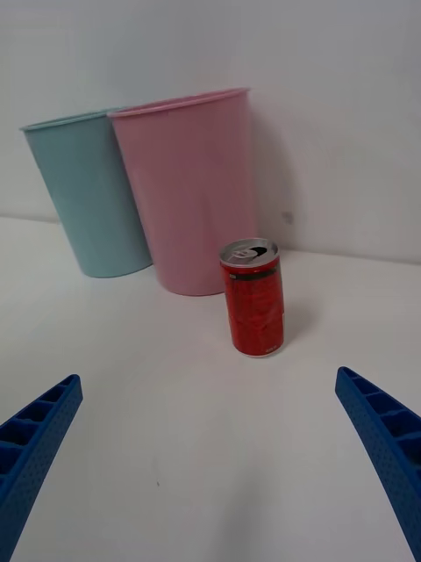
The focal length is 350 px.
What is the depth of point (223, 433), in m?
0.27
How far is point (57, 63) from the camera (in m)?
0.57
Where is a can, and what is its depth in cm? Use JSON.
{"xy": [252, 276], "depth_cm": 28.6}
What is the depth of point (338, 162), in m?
0.42
